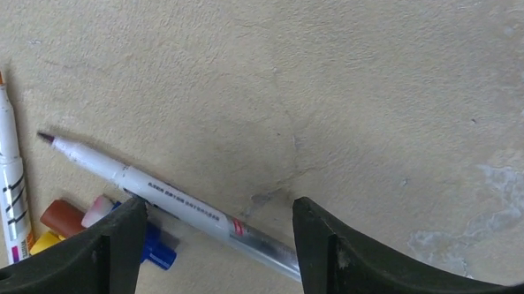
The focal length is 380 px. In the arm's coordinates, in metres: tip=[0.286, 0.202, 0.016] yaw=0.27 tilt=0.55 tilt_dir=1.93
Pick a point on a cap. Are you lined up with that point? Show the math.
Cap: pixel (63, 216)
Where the gripper would land: (219, 199)
Gap right in the picture ≈ -0.062 m
Gap up in the picture ≈ -0.005 m
Picture right, in the arm's axes = (cos(yaw), sin(yaw)) = (cos(0.27), sin(0.27)) = (0.964, 0.267)
Picture up, in the arm's axes = (-sin(yaw), cos(yaw)) = (-0.267, 0.964)
Move = gap right * picture right + gap up * picture up = -0.062 * (0.964, 0.267) + (-0.005) * (-0.267, 0.964) = (-0.058, -0.021) m
New position = tip + move = (0.286, 0.202) + (-0.058, -0.021) = (0.228, 0.181) m
Length of the move = sqrt((-0.058)^2 + (-0.021)^2) = 0.062 m
Lined up (within 0.02 m)? 0.062 >= 0.02, so no
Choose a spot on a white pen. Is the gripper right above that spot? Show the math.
White pen: pixel (8, 162)
Where the gripper would land: (219, 199)
Gap right in the picture ≈ -0.079 m
Gap up in the picture ≈ 0.018 m
Picture right, in the arm's axes = (cos(yaw), sin(yaw)) = (cos(0.27), sin(0.27)) = (0.964, 0.267)
Picture up, in the arm's axes = (-sin(yaw), cos(yaw)) = (-0.267, 0.964)
Move = gap right * picture right + gap up * picture up = -0.079 * (0.964, 0.267) + 0.018 * (-0.267, 0.964) = (-0.081, -0.004) m
New position = tip + move = (0.286, 0.202) + (-0.081, -0.004) = (0.205, 0.198) m
Length of the move = sqrt((-0.081)^2 + (-0.004)^2) = 0.081 m
Lined up (within 0.02 m)? 0.081 >= 0.02, so no
